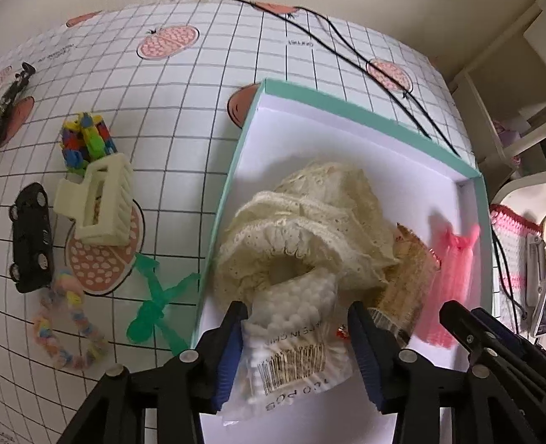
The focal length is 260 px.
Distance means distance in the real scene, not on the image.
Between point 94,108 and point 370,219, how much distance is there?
247mm

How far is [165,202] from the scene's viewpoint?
162 mm

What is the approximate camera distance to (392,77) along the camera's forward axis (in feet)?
0.832

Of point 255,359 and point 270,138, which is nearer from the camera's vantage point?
point 255,359

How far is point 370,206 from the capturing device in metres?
0.163

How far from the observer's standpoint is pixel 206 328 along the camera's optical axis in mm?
141

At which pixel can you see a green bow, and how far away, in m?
[156,301], 0.137 m

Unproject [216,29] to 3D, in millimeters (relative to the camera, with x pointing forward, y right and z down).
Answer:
(226, -69, -219)

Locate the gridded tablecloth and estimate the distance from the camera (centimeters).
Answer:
(196, 80), 19.7 centimeters

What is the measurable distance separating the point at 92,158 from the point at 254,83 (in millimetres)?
148

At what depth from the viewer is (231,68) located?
0.684ft

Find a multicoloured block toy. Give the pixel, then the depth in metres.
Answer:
(86,138), 0.131 metres

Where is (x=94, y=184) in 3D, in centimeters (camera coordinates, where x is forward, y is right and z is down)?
(13.2, -11.2, -2.6)

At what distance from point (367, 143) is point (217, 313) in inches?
7.09

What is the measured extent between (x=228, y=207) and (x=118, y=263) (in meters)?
0.083

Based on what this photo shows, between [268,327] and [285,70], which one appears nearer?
[268,327]

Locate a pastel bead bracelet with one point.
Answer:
(63, 330)

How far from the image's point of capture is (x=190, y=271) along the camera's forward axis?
152 millimetres

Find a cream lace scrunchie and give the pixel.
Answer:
(310, 222)

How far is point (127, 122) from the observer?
0.174 meters

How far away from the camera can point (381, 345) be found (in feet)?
0.256

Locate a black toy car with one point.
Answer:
(31, 237)

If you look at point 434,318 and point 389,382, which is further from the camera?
point 434,318
